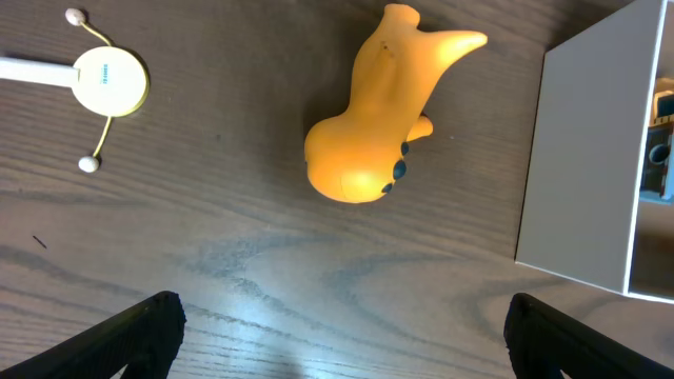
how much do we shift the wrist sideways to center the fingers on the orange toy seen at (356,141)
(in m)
right by 0.011 m
